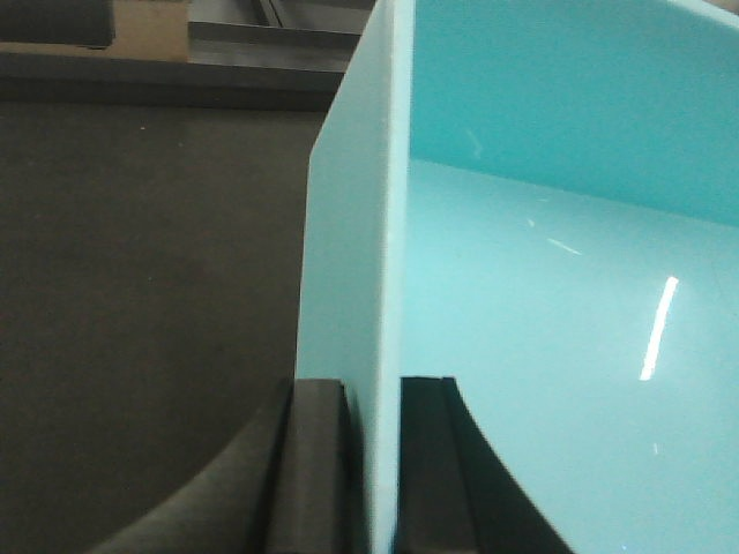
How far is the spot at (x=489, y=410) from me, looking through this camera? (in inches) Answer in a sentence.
It's 8.3 inches away.
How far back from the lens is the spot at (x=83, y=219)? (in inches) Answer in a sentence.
I'd say 26.7 inches.
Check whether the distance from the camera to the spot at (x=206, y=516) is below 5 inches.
yes
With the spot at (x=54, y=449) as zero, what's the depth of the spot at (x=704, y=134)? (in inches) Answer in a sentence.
My estimate is -10.0 inches.
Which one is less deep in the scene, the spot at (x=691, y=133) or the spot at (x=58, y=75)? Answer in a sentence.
That would be the spot at (x=691, y=133).
